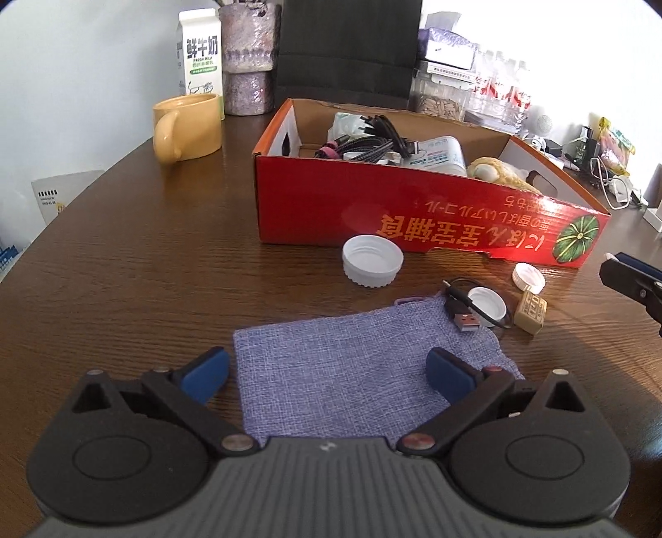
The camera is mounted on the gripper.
### Compute the depth of the point at (319, 347) in camera coordinates. In centimeters, please. Round it.
The estimated depth of the point at (319, 347) from the camera is 16 centimetres.

### Compute the depth of the point at (410, 96) in camera coordinates. In centimeters, please. Round it.
The estimated depth of the point at (410, 96) from the camera is 53 centimetres.

### Compute the depth of the point at (533, 69) in camera coordinates. In centimeters, please. Round it.
The estimated depth of the point at (533, 69) from the camera is 50 centimetres.

